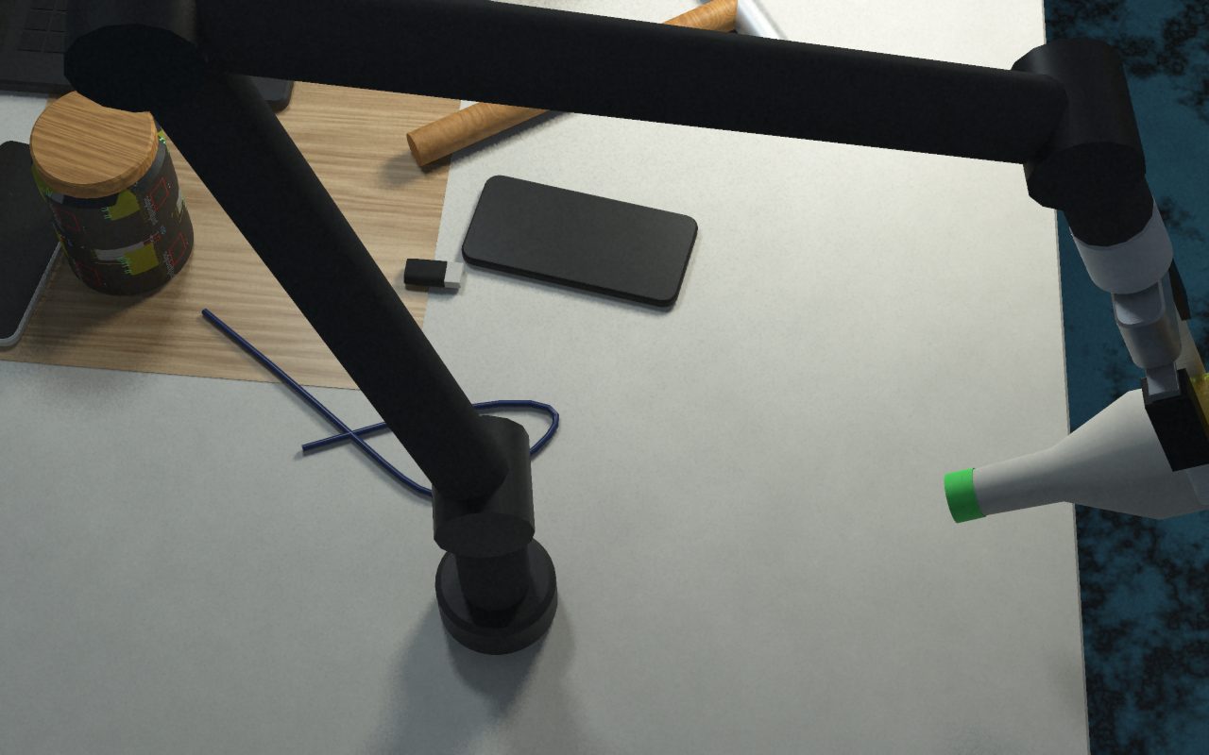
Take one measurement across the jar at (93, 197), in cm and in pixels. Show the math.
Physical size ≈ 8.5 cm
Opposite edges: (50, 215), (173, 166)
Size in the image = √((173 - 50)² + (215 - 166)²) = 132 px
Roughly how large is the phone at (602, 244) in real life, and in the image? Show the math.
Physical size ≈ 15.1 cm
Opposite edges: (473, 216), (687, 264)
Size in the image = √((687 - 473)² + (264 - 216)²) = 219 px
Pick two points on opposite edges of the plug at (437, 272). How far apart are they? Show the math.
Physical size ≈ 4.0 cm
Opposite edges: (404, 270), (462, 275)
Size in the image = √((462 - 404)² + (275 - 270)²) = 58 px
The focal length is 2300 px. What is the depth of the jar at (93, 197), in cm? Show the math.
Distance = focal length × physical size / size in the image = 2300 × 8.5 / 132 = 148.1 cm
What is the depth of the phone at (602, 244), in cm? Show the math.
Distance = focal length × physical size / size in the image = 2300 × 15.1 / 219 = 158.6 cm
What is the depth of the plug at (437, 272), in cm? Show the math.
Distance = focal length × physical size / size in the image = 2300 × 4.0 / 58 = 158.6 cm
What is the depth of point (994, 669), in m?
1.405
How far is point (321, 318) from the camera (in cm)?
109.5
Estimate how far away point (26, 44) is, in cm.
164.9
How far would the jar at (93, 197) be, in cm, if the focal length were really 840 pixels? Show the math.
Distance = focal length × physical size / size in the image = 840 × 8.5 / 132 = 54.1 cm
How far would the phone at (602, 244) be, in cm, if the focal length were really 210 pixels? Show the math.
Distance = focal length × physical size / size in the image = 210 × 15.1 / 219 = 14.5 cm
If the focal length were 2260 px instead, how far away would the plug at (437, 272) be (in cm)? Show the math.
Distance = focal length × physical size / size in the image = 2260 × 4.0 / 58 = 155.9 cm
